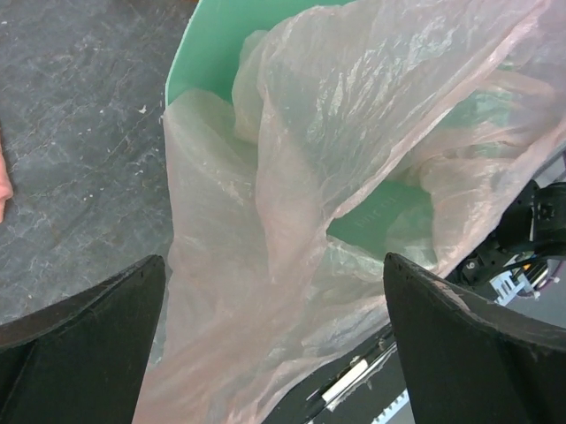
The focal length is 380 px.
(1) Pixel x=45, y=177 and the bin wall at x=206, y=43: which is further from the camera?
Solution: pixel x=45, y=177
(2) Which is more close to camera, pixel x=494, y=255 or pixel x=78, y=139?
Solution: pixel x=78, y=139
(3) For my depth test, please say which of pixel x=401, y=263 and pixel x=279, y=233 is the farther object.
Solution: pixel x=279, y=233
(4) Can you see whether pixel x=43, y=293 or pixel x=246, y=83 is farther from the camera?
Solution: pixel x=43, y=293
